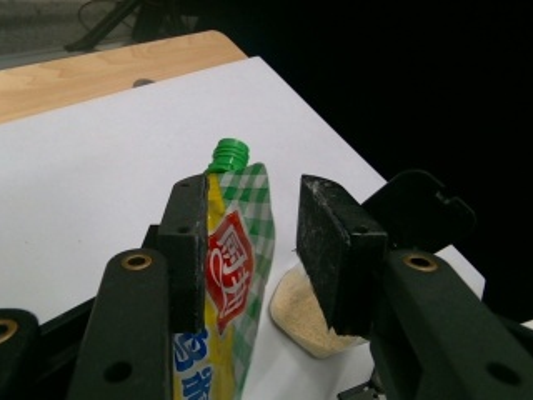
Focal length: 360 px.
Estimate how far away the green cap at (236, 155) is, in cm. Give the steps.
Physical span ~ 1.6 cm
Endpoints: (214, 155), (249, 155)
Apparent span = 249 - 214 = 35 px
Distance from the camera = focal length * physical span / apparent span = 360 * 1.6 / 35 = 16.5 cm
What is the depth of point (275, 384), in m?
0.305
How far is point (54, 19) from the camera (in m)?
1.477
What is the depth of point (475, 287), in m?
0.515
